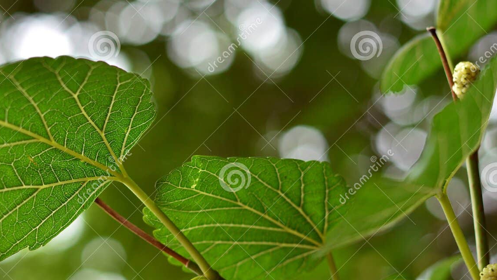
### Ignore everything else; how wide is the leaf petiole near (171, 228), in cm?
0.2 cm

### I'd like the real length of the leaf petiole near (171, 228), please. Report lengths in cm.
3.4 cm

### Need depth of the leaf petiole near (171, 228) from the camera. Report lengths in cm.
22.6 cm

